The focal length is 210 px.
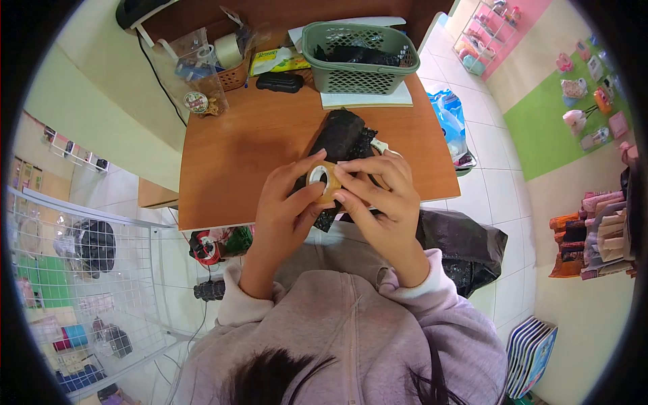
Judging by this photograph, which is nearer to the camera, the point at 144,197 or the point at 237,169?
the point at 237,169

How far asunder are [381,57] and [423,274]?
439 millimetres

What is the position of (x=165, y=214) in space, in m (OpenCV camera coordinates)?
(-1.012, 0.032, 1.029)

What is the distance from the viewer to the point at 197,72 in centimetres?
31.1

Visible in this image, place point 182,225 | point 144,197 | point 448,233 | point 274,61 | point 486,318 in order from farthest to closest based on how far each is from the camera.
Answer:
point 448,233 → point 144,197 → point 274,61 → point 182,225 → point 486,318

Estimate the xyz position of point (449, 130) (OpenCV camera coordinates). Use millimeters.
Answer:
(311, -199, 426)

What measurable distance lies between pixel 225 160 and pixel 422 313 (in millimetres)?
466

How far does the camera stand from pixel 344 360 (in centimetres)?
19.3

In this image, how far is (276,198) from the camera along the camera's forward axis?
0.760 feet

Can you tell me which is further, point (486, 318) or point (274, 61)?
point (274, 61)

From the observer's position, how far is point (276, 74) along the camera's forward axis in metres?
0.39

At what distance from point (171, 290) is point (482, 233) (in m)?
1.83

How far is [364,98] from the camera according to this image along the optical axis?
40.4cm

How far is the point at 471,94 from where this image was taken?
1.30m

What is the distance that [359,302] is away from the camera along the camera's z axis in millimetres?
278

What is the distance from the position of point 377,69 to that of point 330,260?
0.45m

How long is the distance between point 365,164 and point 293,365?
9.32 inches

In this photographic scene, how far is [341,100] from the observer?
0.40 meters

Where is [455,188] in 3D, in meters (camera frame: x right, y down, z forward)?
(0.275, -0.045, 0.374)

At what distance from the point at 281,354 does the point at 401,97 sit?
0.52 m

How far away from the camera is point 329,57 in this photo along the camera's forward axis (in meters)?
0.38

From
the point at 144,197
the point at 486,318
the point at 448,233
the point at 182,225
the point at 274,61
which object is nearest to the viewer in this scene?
the point at 486,318

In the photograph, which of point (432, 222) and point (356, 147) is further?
point (432, 222)
